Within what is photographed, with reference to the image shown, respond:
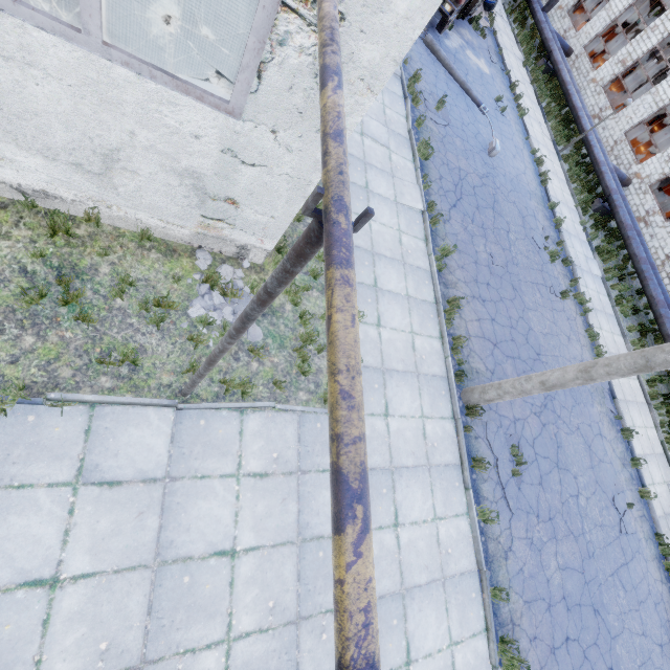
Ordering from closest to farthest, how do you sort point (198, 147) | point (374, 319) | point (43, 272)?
point (198, 147)
point (43, 272)
point (374, 319)

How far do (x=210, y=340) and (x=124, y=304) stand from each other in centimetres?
136

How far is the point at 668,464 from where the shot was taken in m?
13.2

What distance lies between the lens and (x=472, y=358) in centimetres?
902

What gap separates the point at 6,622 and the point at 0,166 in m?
5.27

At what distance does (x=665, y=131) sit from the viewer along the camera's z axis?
31578mm

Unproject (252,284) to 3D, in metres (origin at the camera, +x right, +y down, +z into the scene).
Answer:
(-1.49, -0.92, 6.06)

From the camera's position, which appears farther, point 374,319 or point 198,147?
point 374,319

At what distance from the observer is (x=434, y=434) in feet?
24.4

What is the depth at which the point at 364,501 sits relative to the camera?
3.44 ft

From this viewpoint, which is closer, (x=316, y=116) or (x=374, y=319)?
(x=316, y=116)

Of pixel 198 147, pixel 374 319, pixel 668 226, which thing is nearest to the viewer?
pixel 198 147

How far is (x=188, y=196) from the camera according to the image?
15.9 ft

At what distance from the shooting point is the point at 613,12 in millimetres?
23828

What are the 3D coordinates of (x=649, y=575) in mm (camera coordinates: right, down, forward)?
(9398, 7177, 10008)

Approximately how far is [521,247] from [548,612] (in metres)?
11.2

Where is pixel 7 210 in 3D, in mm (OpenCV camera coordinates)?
(-4581, -1737, 4691)

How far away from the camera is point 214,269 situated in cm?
566

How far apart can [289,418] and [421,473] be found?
10.2 ft

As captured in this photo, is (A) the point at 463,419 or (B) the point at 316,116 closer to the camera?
(B) the point at 316,116

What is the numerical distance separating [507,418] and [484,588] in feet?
13.0

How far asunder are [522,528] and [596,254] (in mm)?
14832

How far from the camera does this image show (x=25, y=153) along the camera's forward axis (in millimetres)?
4098
